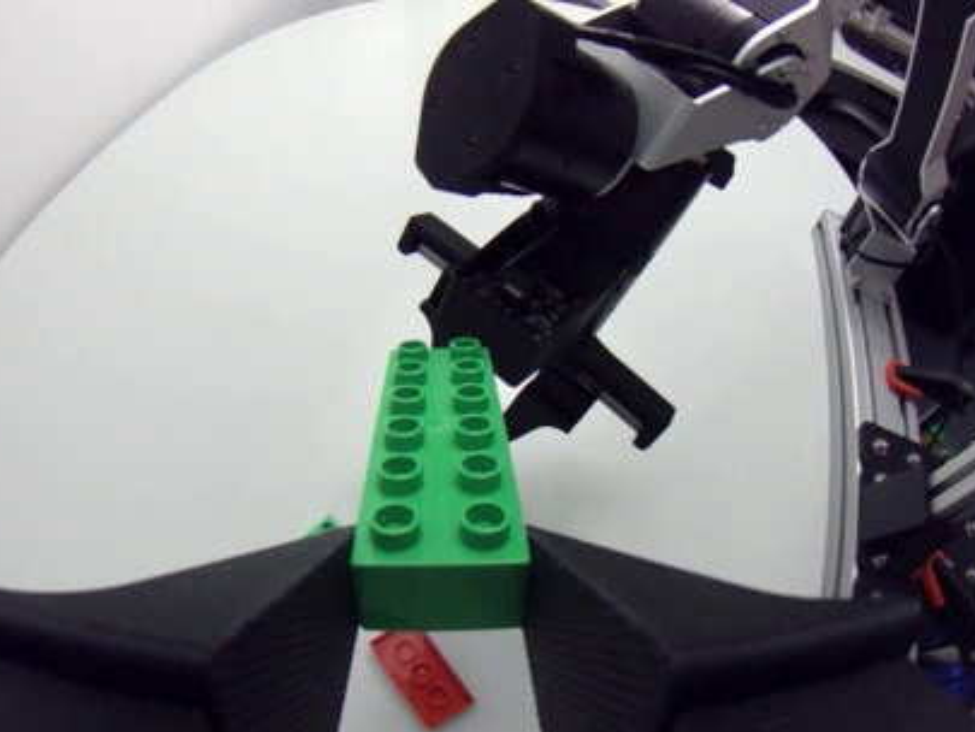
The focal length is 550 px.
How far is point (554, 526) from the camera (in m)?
0.33
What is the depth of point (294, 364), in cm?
39.7
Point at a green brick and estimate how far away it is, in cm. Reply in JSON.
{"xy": [439, 557], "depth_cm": 9.4}
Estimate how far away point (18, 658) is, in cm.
3.8
